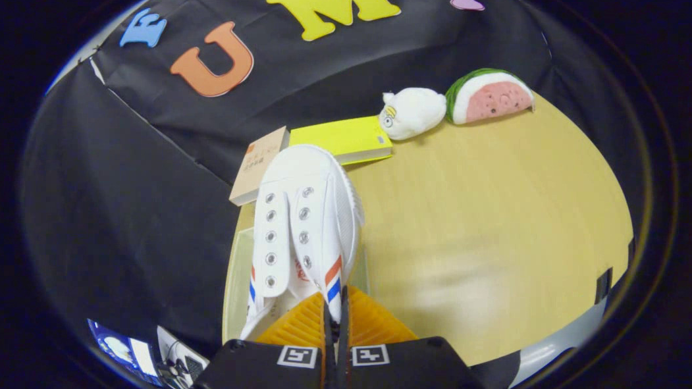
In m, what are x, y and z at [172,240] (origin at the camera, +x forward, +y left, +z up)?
(0.653, 0.738, -0.218)

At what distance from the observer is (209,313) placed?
0.69 m

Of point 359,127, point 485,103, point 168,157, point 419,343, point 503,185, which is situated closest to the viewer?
point 419,343

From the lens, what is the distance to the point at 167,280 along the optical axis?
579 mm

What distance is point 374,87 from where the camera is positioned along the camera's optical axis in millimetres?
668

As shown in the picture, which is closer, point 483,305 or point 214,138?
point 483,305

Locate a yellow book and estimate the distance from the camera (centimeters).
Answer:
(344,139), 55.1 centimeters

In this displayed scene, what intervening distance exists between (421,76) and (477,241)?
66.8 cm

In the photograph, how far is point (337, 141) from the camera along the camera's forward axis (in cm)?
54.8

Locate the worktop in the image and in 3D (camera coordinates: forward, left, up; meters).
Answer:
(488, 235), at (0.316, -0.263, -0.083)

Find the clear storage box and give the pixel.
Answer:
(233, 276)

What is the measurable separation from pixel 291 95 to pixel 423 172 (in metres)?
0.55

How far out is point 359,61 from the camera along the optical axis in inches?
22.91

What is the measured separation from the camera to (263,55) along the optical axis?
528mm

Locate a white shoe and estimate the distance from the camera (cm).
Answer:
(304, 223), 14.4 cm

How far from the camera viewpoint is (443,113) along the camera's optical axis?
481 millimetres

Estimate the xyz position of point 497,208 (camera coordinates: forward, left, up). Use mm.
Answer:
(336, -297, -29)

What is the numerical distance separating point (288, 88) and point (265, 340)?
79.3 centimetres

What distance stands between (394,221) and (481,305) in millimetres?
263

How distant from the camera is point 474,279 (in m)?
0.28

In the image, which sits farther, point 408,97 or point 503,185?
point 408,97
